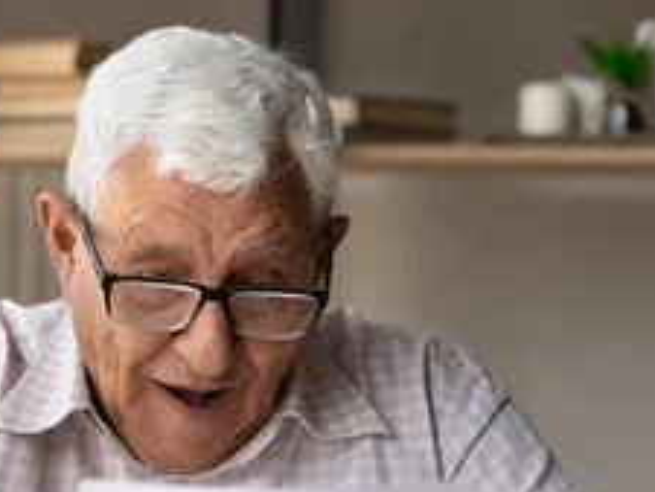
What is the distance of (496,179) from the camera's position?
10.4ft

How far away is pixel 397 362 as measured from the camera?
1.90 metres

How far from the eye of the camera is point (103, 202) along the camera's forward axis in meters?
1.72

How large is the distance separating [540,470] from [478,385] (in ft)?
0.36

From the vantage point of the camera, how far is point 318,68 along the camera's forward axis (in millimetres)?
2684

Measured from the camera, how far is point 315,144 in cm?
174

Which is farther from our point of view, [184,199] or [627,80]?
[627,80]

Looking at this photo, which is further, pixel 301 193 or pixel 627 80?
pixel 627 80

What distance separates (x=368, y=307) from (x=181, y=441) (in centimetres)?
136

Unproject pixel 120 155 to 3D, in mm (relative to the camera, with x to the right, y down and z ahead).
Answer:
(-150, -65, 1710)

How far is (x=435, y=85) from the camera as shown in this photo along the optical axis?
3139 mm

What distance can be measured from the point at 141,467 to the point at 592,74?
1.46m

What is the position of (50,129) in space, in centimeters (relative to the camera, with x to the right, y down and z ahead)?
(-33, -14, 277)

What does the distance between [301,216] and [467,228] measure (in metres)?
1.43

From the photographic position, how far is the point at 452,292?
315cm

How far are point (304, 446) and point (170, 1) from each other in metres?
1.38

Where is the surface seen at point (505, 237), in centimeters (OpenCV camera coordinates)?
(24, -1, 316)

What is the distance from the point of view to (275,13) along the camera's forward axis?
121 inches

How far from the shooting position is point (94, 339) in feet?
5.80

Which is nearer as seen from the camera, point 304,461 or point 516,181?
point 304,461

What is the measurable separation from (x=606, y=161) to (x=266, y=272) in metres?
1.15
